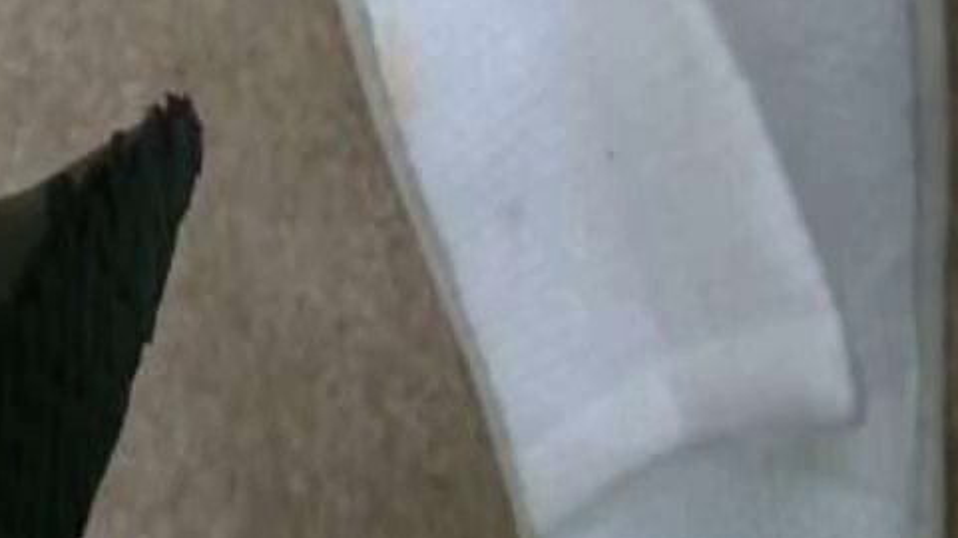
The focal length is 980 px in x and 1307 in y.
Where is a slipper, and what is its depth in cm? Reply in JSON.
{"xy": [640, 16], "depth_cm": 15.7}
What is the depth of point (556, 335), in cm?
19.9
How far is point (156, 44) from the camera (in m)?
0.228
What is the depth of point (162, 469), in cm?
25.6
